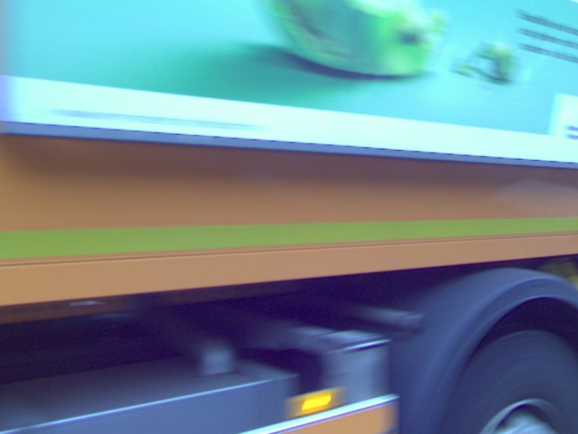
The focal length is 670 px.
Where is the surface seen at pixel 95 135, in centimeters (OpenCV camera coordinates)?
(-39, -16, 142)

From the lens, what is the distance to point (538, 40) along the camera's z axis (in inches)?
77.3

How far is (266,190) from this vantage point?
161 cm

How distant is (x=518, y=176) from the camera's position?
2137 millimetres

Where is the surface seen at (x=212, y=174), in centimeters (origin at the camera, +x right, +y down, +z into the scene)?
(-17, -9, 154)

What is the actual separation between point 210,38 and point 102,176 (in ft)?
1.00

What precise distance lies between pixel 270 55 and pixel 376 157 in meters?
0.33

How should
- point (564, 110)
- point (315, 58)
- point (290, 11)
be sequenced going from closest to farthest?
point (315, 58) < point (290, 11) < point (564, 110)

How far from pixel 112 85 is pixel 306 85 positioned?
559mm

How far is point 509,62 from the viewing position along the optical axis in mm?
1755

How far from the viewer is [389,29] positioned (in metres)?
1.71

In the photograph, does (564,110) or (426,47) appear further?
(564,110)

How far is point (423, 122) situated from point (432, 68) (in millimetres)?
276

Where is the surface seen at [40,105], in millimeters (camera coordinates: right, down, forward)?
(-401, -176, 1148)

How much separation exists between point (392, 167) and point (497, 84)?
377mm

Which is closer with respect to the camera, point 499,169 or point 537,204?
point 499,169

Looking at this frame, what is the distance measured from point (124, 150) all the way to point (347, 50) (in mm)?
604

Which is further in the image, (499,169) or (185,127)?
(499,169)

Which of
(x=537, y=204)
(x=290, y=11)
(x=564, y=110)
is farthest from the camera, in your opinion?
(x=537, y=204)

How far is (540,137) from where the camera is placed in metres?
1.98

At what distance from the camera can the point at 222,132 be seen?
1.30 metres

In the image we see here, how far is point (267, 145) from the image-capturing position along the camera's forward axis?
153cm

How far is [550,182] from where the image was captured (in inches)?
92.1
